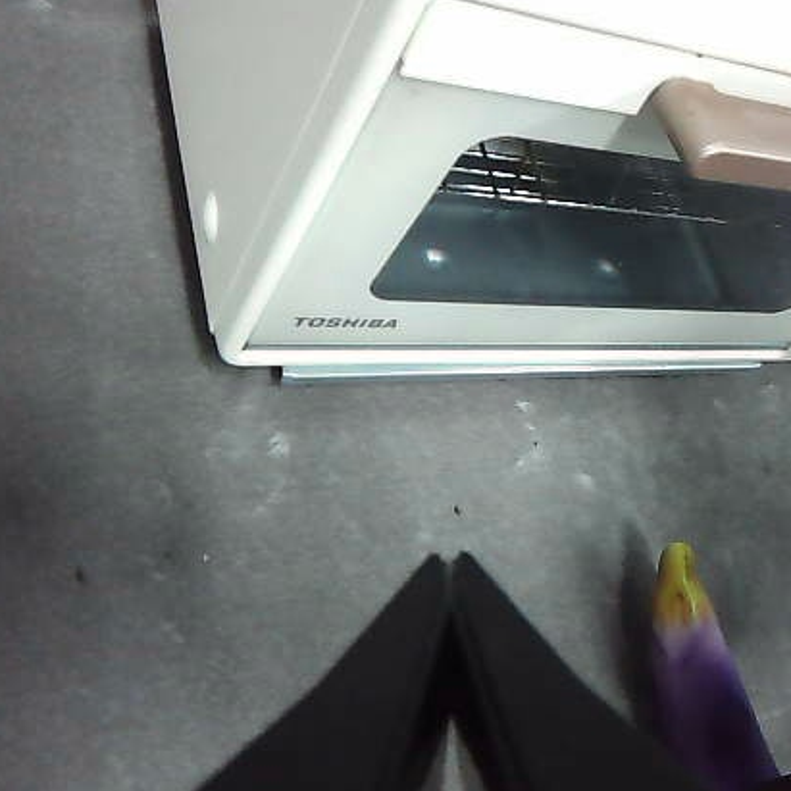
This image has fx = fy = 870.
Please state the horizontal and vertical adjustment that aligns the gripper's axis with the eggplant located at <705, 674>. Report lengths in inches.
Go 3.9 inches right and 6.4 inches down.
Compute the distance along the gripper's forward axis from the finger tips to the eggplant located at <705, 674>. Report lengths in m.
Around 0.175 meters forward.
